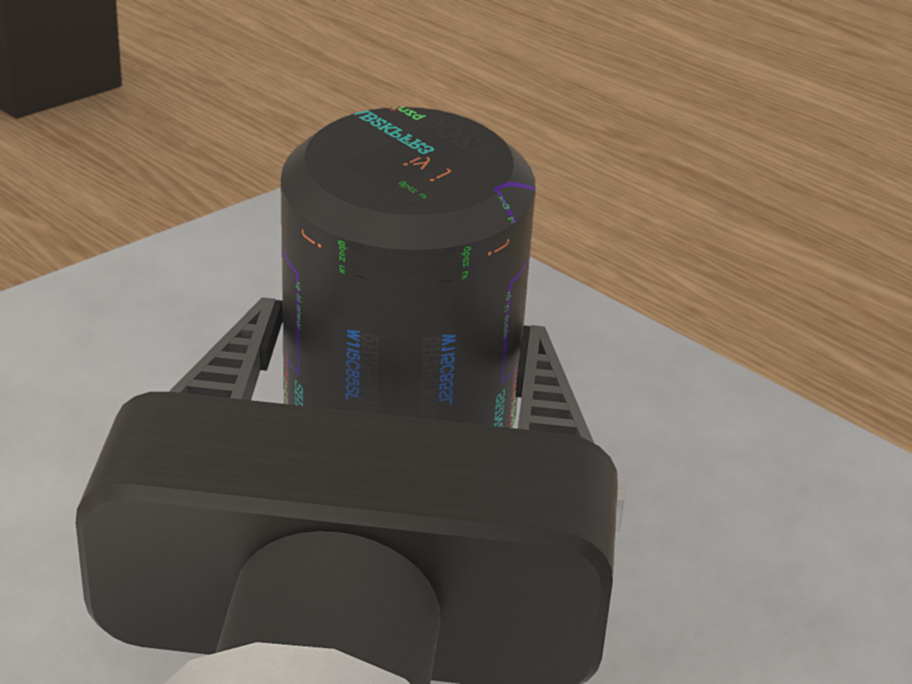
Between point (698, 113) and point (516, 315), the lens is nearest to point (516, 315).
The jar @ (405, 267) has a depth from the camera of 42.7 centimetres.
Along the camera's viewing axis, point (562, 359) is 68.1 centimetres out.
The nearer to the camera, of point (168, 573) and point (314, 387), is point (168, 573).
